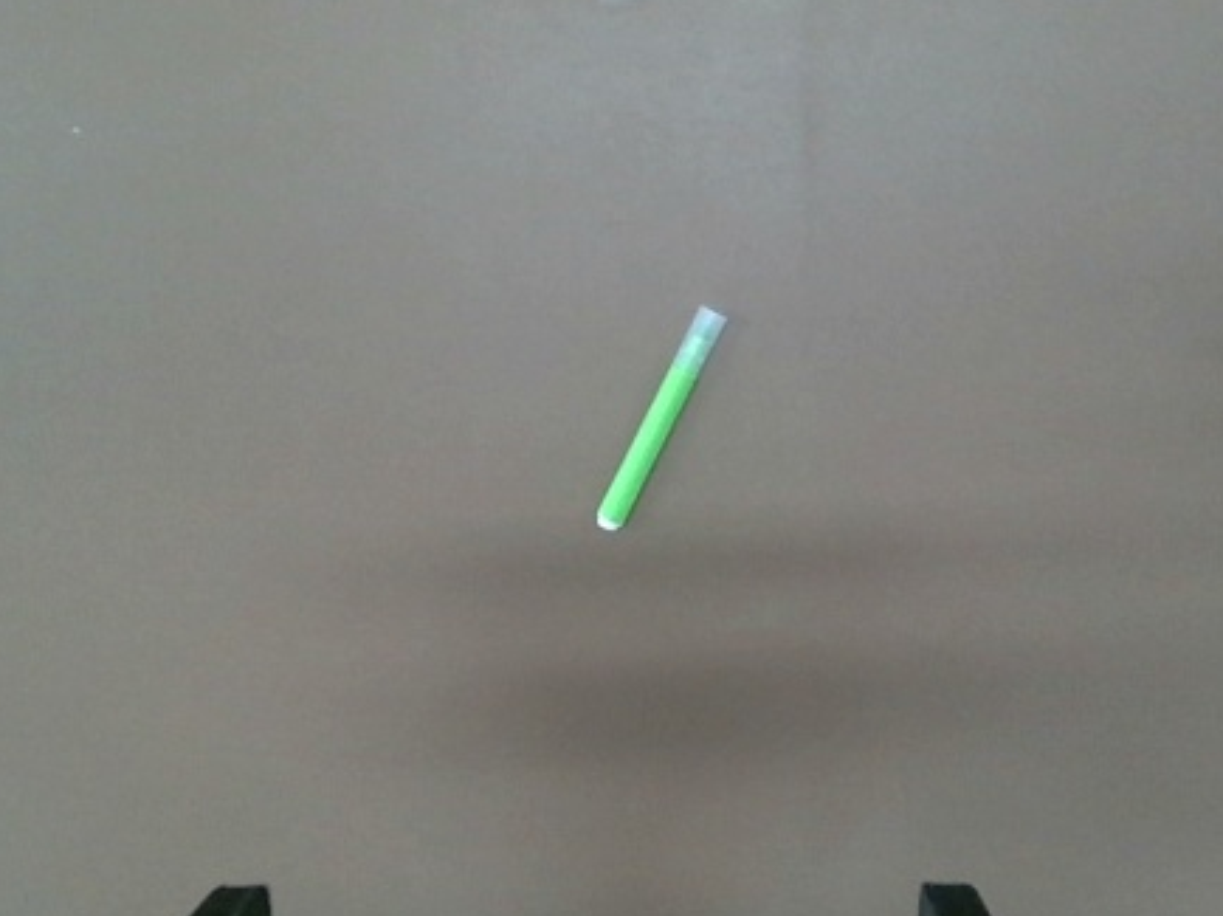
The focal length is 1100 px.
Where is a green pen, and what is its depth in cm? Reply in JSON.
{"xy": [660, 418], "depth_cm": 59.2}
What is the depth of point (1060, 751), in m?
0.626
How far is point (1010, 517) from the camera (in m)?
0.600
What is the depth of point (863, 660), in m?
0.622
